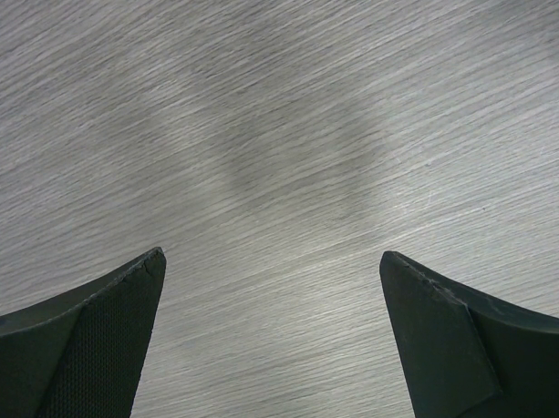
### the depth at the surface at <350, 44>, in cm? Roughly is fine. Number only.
18

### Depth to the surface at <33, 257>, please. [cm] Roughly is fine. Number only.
24

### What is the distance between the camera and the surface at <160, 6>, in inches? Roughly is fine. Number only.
7

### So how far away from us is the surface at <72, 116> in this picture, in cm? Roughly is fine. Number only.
21

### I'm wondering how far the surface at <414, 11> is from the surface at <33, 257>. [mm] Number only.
278

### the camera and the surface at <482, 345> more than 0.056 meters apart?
yes

